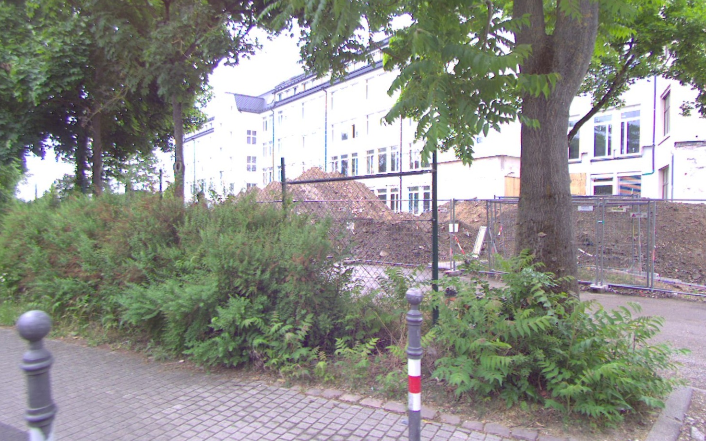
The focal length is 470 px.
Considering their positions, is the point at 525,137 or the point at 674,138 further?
the point at 674,138

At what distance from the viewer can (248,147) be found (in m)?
71.6

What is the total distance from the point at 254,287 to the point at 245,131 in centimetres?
6998

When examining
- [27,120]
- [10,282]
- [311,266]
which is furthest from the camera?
[27,120]

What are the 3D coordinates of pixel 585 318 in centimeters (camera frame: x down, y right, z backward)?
(148, 361, -767)

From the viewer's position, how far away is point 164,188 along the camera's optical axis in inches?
227

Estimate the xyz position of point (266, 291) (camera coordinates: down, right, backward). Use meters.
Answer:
(0.71, -0.91, -4.84)

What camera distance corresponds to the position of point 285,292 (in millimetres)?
4588

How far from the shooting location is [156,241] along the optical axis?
5717mm

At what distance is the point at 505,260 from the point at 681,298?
7871 mm

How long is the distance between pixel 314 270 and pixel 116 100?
652 cm

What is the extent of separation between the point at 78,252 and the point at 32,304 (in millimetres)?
1122

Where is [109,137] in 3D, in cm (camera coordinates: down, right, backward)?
(-237, -726, -1355)

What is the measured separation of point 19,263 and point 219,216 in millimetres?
3384

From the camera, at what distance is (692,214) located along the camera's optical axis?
1516cm

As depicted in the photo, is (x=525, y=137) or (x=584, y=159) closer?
(x=525, y=137)

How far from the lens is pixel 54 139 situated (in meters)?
11.5

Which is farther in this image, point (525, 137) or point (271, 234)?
point (271, 234)

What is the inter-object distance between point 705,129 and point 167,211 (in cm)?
2832

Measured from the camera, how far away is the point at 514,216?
178 inches

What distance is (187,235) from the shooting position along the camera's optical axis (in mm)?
5146

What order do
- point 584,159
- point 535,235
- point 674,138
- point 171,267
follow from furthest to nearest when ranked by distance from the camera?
1. point 584,159
2. point 674,138
3. point 171,267
4. point 535,235

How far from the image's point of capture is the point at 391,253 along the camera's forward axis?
616 inches
